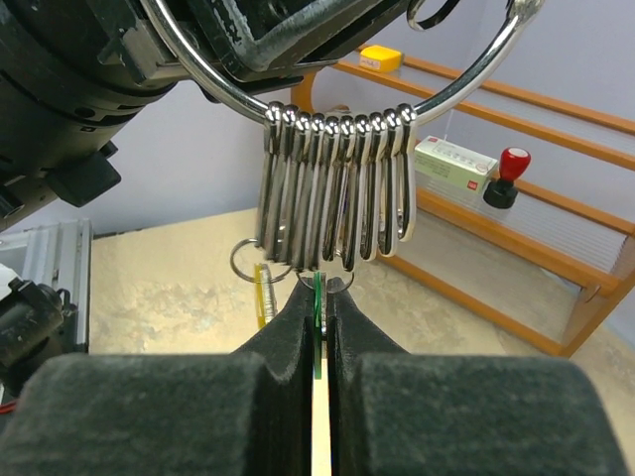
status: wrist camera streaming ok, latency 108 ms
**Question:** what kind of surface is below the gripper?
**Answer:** it's a plain, light tan tabletop.

**Question:** Find the depth of the point at (528, 354).
**Answer:** around 0.537 meters

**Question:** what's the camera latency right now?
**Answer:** 108 ms

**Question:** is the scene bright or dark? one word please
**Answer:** bright

**Question:** Say whether the point at (483, 34) is located less than 1 meter from the camera that shot this. Reply YES or NO.
**Answer:** YES

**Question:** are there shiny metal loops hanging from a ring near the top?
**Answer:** yes, a row of them

**Question:** How far does the camera sit from the spot at (317, 310)?
**Answer:** around 0.109 meters

**Question:** Find the distance between the red-topped stamp at (508, 172) and the camera.
**Answer:** around 0.499 meters

